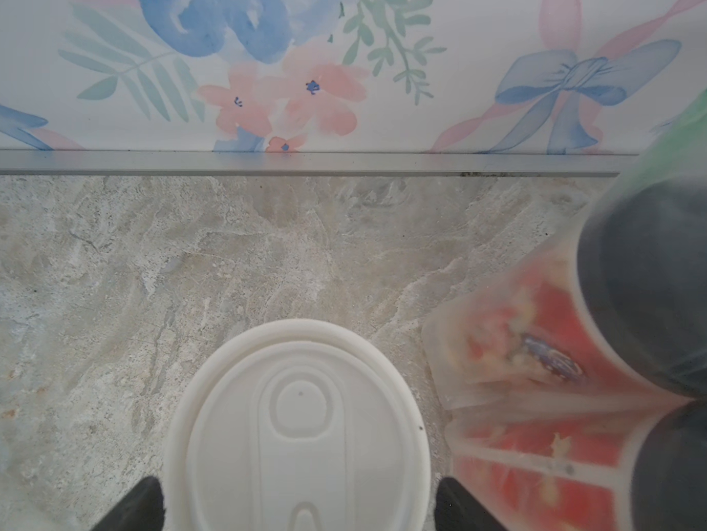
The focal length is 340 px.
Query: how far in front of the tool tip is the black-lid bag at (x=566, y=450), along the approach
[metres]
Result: 0.051 metres
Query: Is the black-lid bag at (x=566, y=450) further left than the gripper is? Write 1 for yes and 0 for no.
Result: 0
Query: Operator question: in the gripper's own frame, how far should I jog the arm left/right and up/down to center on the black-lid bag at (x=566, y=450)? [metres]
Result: right 0.123 metres, down 0.046 metres
